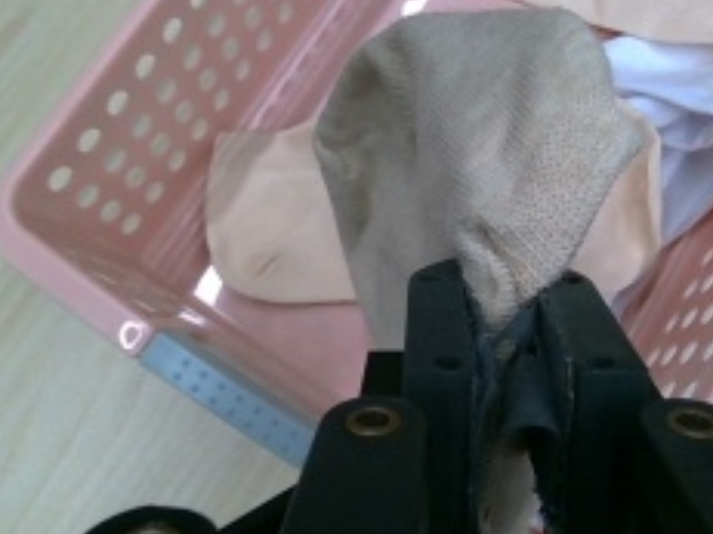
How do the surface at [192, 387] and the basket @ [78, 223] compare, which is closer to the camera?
the surface at [192, 387]
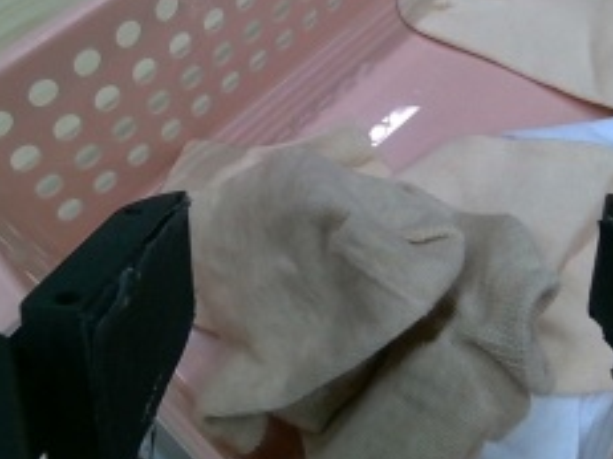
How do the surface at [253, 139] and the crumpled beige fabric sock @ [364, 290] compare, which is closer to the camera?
the crumpled beige fabric sock @ [364, 290]
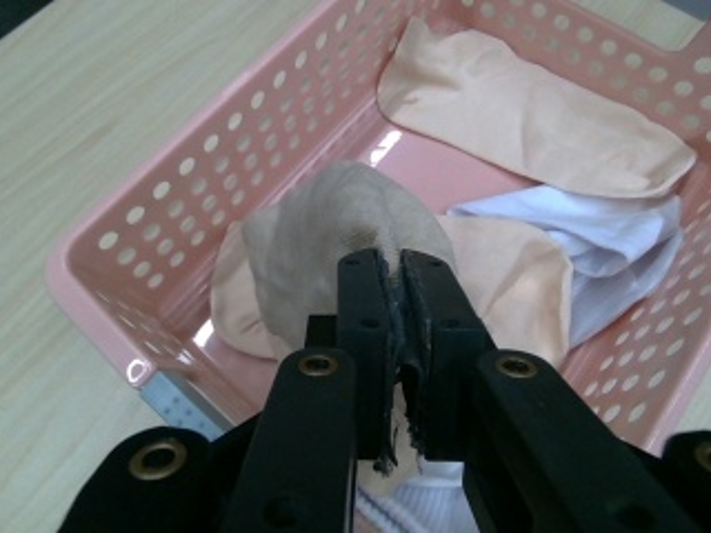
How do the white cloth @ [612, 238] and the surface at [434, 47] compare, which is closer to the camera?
the white cloth @ [612, 238]
